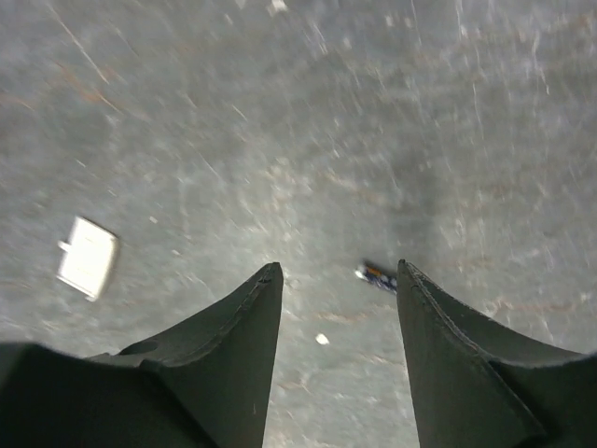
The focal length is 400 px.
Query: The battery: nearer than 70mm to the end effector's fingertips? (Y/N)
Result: N.
